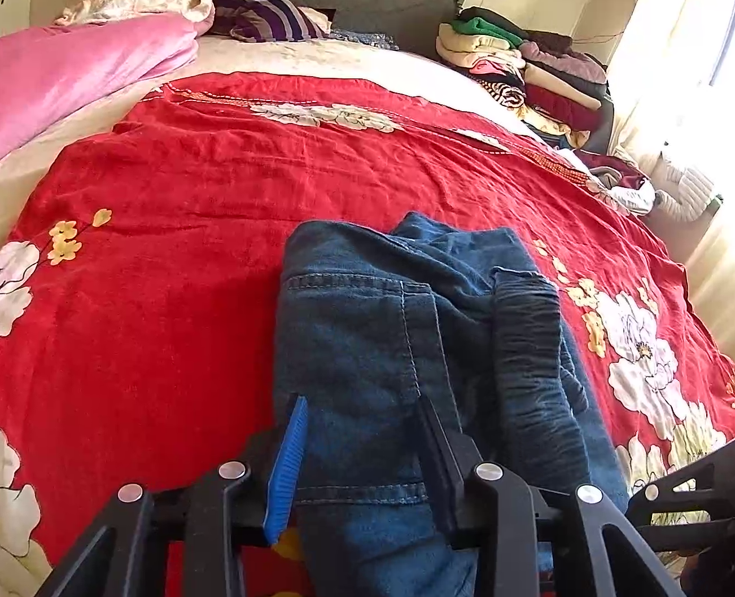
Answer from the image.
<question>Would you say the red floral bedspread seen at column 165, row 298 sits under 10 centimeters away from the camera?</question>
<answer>No.</answer>
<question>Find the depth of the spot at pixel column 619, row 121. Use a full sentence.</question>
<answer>Seen from the camera, the spot at pixel column 619, row 121 lies at a depth of 133.1 centimeters.</answer>
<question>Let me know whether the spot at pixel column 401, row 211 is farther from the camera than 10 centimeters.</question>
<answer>Yes.</answer>
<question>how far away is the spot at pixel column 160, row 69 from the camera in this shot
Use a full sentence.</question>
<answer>The camera's distance to the spot at pixel column 160, row 69 comes out to 53.7 centimeters.</answer>
